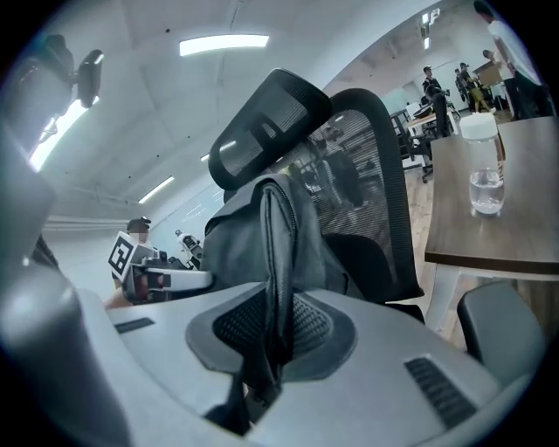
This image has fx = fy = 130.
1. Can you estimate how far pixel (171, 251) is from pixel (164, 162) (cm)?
about 282.9cm
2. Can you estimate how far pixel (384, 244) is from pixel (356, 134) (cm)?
about 23.2cm
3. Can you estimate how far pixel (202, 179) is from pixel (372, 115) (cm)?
about 499.2cm
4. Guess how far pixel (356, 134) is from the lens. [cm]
about 20.5cm
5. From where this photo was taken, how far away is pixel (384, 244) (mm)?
about 237mm
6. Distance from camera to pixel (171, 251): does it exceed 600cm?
no
